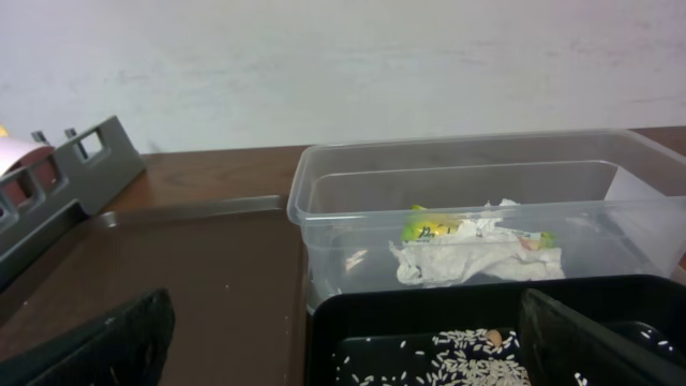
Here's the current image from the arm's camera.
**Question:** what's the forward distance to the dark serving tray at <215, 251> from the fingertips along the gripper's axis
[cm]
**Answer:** About 24.8 cm.

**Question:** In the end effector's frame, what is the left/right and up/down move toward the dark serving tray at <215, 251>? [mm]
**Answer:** 138 mm to the left and 147 mm down.

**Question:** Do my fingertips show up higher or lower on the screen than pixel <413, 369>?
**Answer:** Higher.

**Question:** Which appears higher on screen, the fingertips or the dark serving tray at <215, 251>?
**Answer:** The dark serving tray at <215, 251>.

